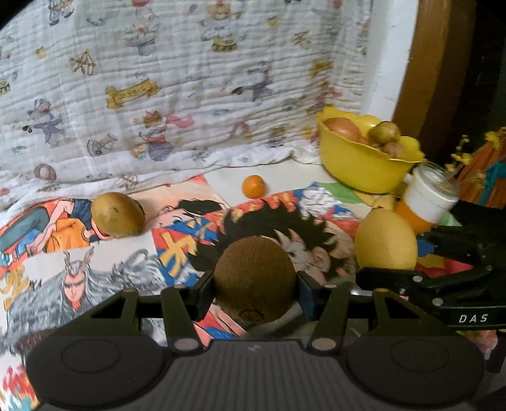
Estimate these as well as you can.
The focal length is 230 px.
Compared to the small orange at [254, 187], is the printed cloth at [158, 95] more to the left or to the right in this photo?
=> Left.
To get the brown fuzzy kiwi at [255, 278] over to the printed cloth at [158, 95], would it have to go right or left in the image?
=> Left.
For a robot that picked up the yellow bowl at [357, 164], which way would it carry it to reach the brown fuzzy kiwi at [255, 278], left or right in the frame?
=> Left.
